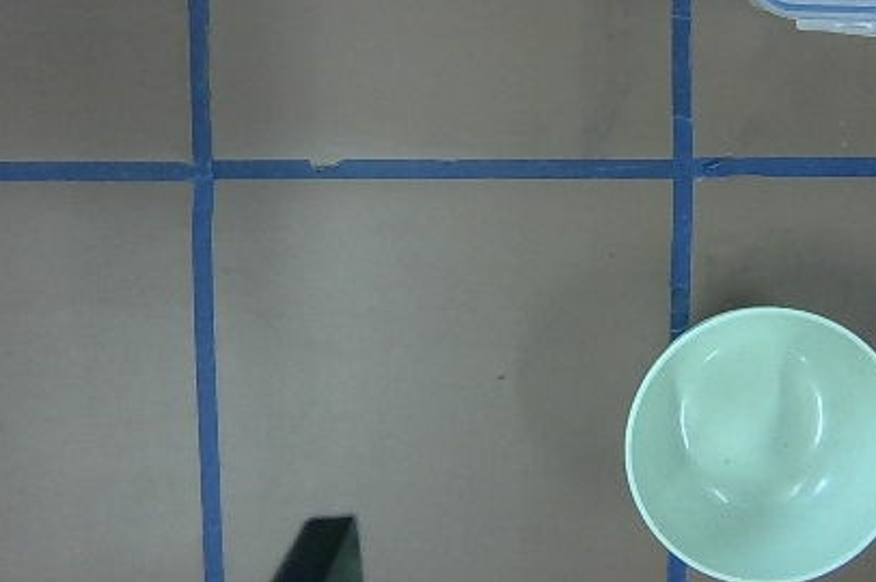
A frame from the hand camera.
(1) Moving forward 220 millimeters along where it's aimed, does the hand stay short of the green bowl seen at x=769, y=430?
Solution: yes
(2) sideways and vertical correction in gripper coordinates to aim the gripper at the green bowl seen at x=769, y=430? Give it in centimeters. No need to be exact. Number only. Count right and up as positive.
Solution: (+8, -12)
